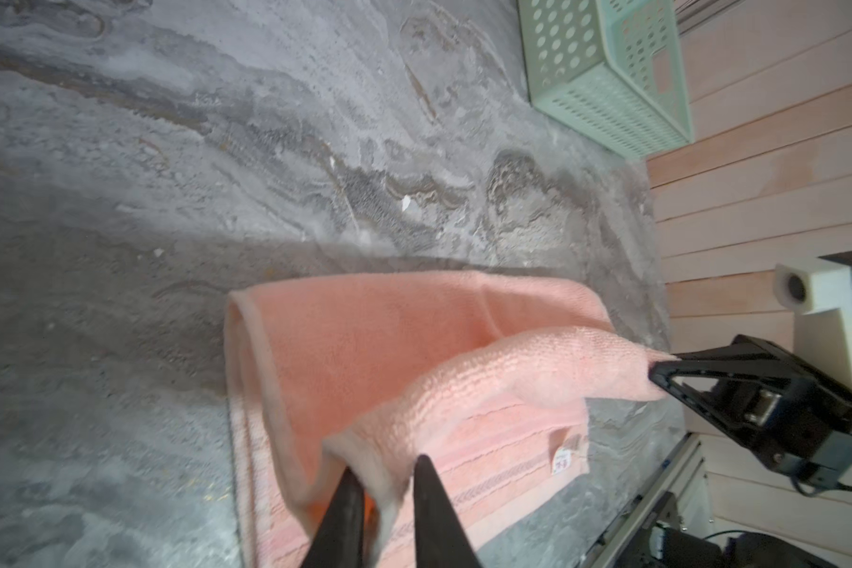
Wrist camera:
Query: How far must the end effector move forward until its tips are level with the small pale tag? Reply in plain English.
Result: To be level with the small pale tag, the gripper must still advance 14.6 centimeters.
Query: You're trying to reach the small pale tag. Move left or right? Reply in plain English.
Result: With the gripper as reference, the small pale tag sits to the right.
